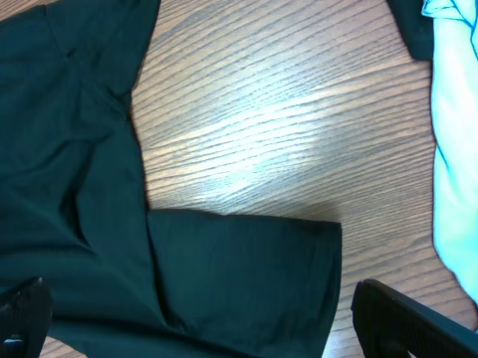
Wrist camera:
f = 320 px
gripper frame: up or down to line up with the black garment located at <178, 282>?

Down.

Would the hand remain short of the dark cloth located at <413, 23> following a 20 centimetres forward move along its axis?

Yes.

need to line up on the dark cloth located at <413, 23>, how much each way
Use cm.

18.9 centimetres right, then 7.8 centimetres up.

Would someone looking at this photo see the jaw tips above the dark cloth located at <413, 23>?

No.

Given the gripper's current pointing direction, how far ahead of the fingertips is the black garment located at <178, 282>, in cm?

Around 20.1 centimetres.

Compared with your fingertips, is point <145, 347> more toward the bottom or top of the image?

Bottom.

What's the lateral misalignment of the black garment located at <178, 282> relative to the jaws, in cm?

2.6 centimetres left.

